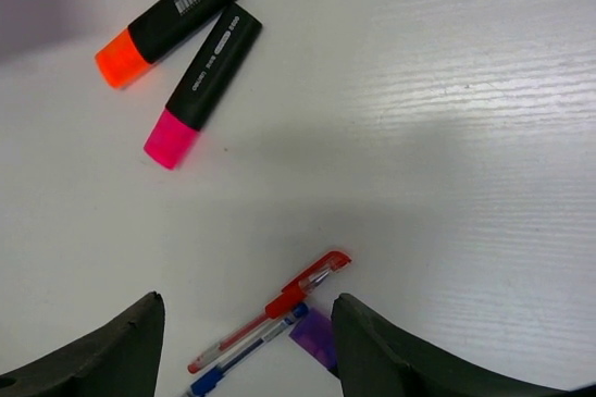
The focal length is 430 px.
Q: Would the gripper be moving away from the purple highlighter at x=314, y=337 if it traveled left?
[1] Yes
[2] No
A: 1
Q: Does the red pen at x=273, y=309 lie to the right of the claw here?
[1] Yes
[2] No
A: 1
Q: Can you tell me which way the gripper should slide sideways to line up with the blue pen at x=233, y=361?
[1] right
[2] left
A: 2
Q: Will moving the gripper forward by 2 centimetres overshoot the blue pen at x=233, y=361 at the fingertips?
[1] No
[2] Yes
A: 1
